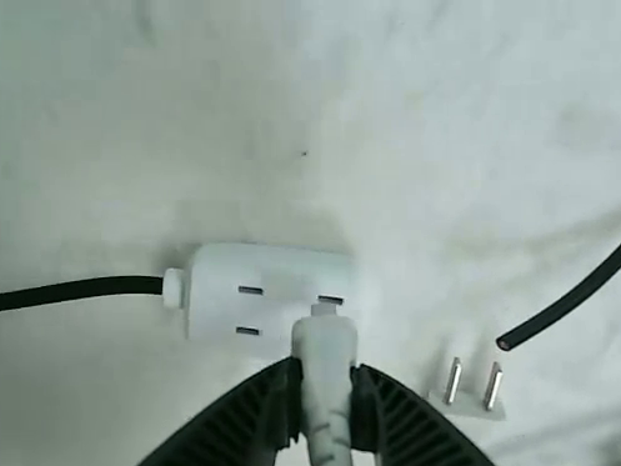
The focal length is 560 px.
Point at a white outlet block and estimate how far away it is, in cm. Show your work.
Position in the image: (243, 294)
Edge pixels: (164, 293), (357, 309)
Apparent size = √((357 − 164)² + (309 − 293)²) = 194 px
Physical size ≈ 5.9 cm
Distance = focal length × physical size / apparent size = 560 × 5.9 / 194 = 17.0 cm
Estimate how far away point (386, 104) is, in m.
0.15
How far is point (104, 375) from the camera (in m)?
0.19
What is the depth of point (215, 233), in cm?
16.9
